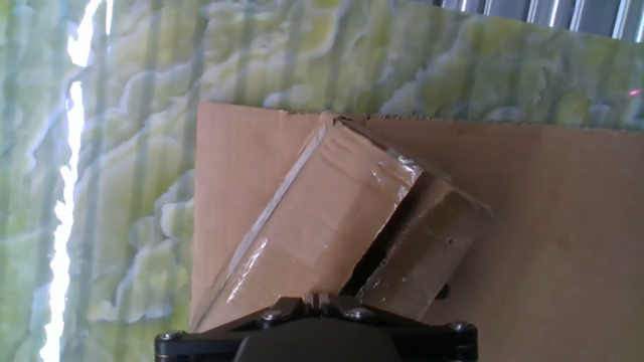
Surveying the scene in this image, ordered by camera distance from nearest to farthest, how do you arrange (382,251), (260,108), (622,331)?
(382,251), (260,108), (622,331)

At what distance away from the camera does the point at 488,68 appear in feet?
1.311

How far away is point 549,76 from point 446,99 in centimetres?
9.2

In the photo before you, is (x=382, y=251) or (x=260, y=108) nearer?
(x=382, y=251)

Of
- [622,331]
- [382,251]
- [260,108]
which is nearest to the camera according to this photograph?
[382,251]

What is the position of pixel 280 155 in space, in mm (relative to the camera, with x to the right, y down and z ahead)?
(-40, -19, 399)

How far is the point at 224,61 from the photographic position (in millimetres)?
396

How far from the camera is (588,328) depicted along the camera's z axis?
43.0 cm

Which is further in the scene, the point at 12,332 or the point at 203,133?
the point at 12,332

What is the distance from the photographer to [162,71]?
0.397m

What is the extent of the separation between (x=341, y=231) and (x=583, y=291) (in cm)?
30.2

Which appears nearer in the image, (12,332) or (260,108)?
(260,108)

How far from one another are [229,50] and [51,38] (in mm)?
152

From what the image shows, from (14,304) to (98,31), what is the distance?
0.870 ft

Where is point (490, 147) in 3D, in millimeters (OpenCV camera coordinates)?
(147, -26, 405)

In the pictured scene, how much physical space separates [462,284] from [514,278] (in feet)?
0.158

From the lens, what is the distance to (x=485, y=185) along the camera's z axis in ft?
1.345

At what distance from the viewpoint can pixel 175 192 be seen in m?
0.413

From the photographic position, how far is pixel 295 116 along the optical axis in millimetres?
395

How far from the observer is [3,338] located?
43.2cm

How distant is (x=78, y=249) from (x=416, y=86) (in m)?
0.340

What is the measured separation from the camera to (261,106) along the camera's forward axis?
0.401m

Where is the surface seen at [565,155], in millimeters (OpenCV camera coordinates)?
(214, -19, 407)
